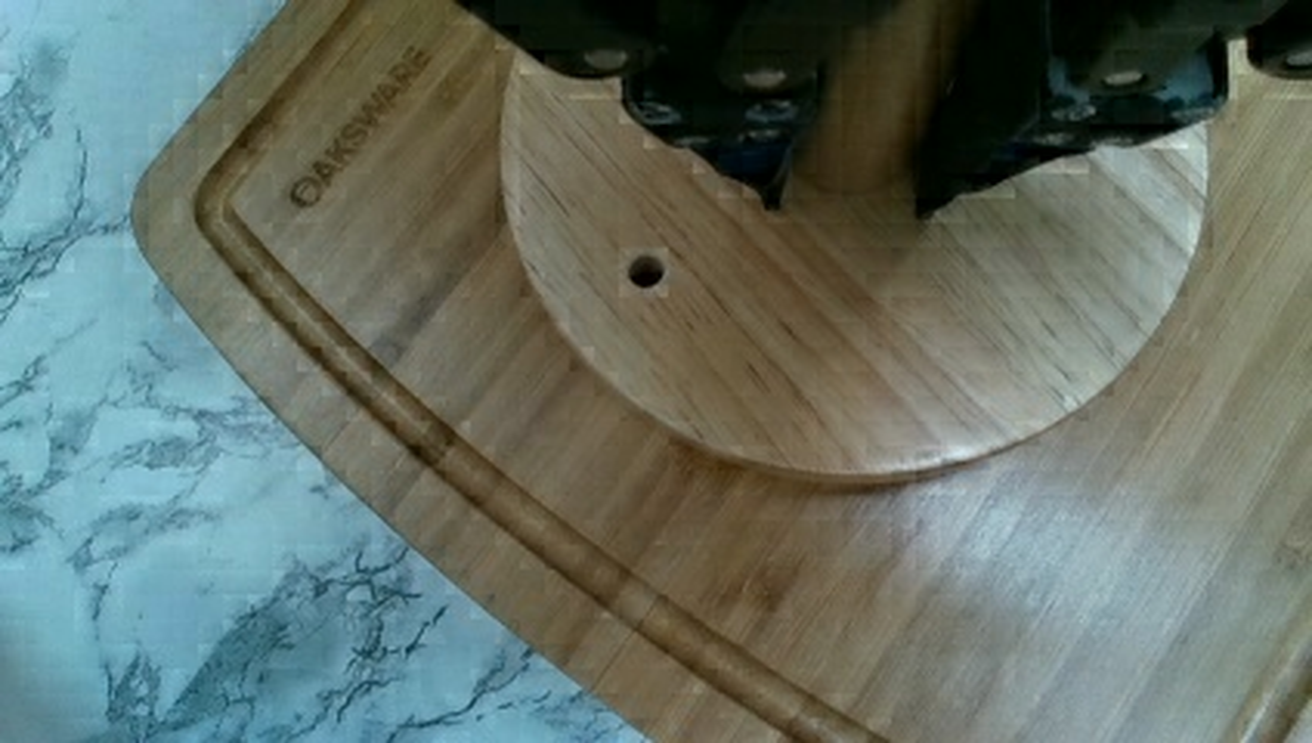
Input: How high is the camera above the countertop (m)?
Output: The camera is at 0.224m.
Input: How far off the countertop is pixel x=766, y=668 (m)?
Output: It's 0.017m up.
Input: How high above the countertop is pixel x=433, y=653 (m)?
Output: Its height is 0.000m.
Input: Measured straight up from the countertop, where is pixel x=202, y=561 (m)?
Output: Its height is 0.000m.
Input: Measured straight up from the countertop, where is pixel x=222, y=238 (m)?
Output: It's 0.019m up.
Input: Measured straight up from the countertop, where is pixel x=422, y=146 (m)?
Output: Its height is 0.018m.
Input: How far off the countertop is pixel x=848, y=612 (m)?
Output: Its height is 0.017m.
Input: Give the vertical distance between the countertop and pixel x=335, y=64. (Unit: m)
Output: It's 0.018m up.
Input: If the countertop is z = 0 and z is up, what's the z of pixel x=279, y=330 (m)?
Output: Its height is 0.019m.
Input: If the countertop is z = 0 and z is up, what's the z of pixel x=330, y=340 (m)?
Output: Its height is 0.019m.
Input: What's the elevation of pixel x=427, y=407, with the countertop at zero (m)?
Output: Its height is 0.018m.
